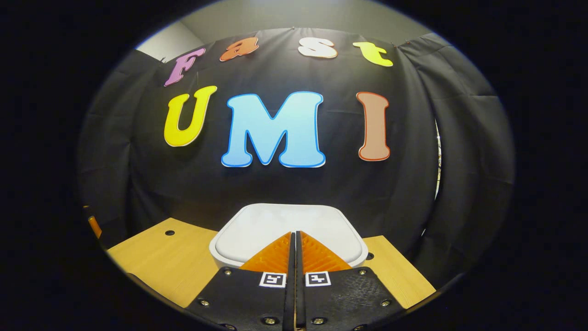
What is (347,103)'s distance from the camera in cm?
45.2

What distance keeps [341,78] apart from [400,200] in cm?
62.6

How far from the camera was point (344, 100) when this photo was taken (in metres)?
0.451

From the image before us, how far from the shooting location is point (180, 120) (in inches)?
18.53

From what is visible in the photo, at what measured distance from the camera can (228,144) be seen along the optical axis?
0.473m

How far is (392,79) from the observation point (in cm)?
43.6

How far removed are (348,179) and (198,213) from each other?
0.669 m

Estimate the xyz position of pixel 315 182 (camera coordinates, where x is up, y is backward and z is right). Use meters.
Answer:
(-0.045, -0.489, 0.070)

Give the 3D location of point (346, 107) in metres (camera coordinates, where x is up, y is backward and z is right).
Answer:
(0.253, -0.453, 0.181)

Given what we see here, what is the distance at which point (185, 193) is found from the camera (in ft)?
1.705

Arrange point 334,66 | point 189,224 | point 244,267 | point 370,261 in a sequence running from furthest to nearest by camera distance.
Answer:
point 189,224, point 334,66, point 370,261, point 244,267

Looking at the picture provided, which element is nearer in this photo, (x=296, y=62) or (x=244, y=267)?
(x=244, y=267)

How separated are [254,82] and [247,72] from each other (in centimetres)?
8.6

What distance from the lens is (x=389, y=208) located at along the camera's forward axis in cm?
53.1

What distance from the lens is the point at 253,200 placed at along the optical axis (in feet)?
1.654

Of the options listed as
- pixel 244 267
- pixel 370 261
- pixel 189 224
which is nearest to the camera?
pixel 244 267

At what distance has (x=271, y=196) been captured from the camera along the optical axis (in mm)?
500

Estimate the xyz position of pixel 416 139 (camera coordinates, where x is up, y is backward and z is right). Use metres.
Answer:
(0.146, -0.445, 0.511)

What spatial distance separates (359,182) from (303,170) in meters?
0.219

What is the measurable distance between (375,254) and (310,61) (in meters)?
0.909

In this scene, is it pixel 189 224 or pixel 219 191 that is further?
pixel 189 224

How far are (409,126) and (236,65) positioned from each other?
826 mm
